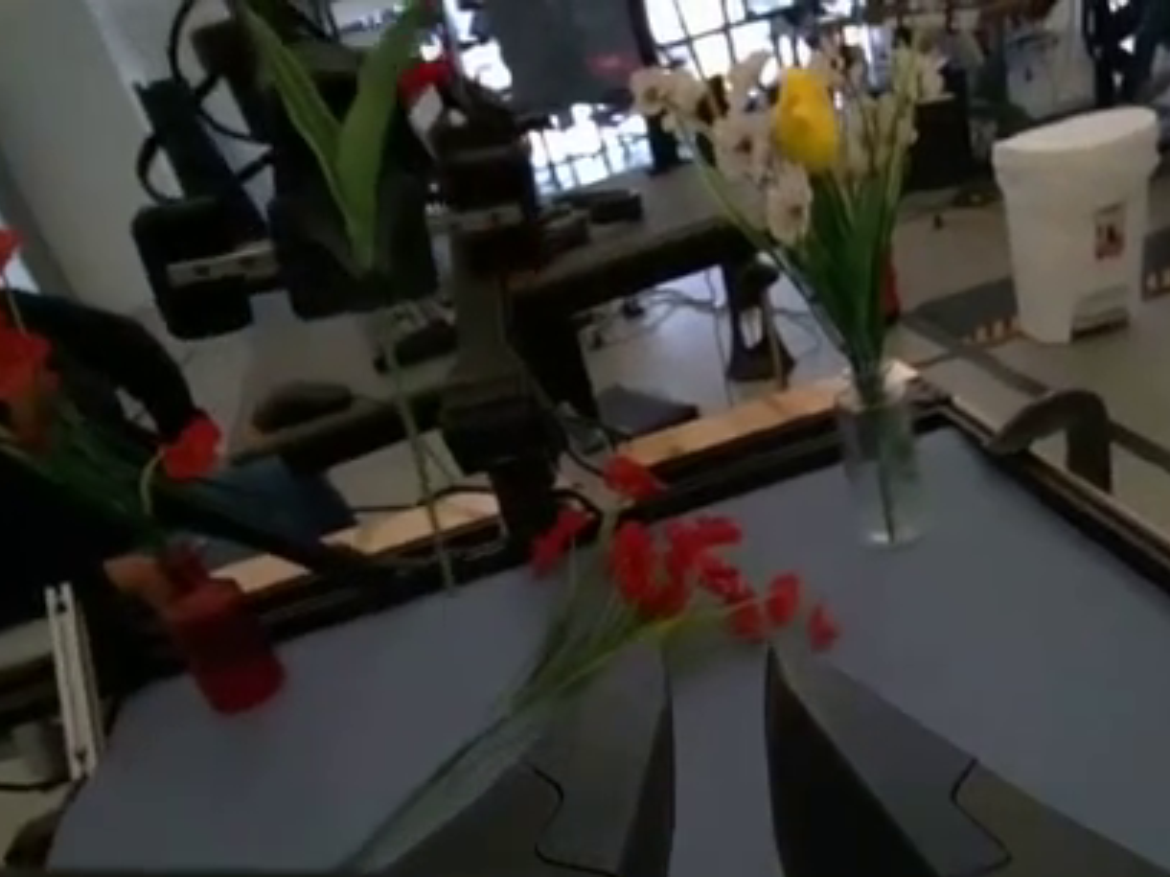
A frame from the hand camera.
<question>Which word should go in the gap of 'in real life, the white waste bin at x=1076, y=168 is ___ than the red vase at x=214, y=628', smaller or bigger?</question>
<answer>Bigger</answer>
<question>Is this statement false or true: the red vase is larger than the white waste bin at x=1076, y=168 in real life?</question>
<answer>False</answer>
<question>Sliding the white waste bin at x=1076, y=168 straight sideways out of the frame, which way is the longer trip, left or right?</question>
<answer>Left</answer>
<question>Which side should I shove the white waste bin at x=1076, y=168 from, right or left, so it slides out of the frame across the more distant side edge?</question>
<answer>Right</answer>
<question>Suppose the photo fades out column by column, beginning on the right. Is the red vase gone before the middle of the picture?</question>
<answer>No</answer>
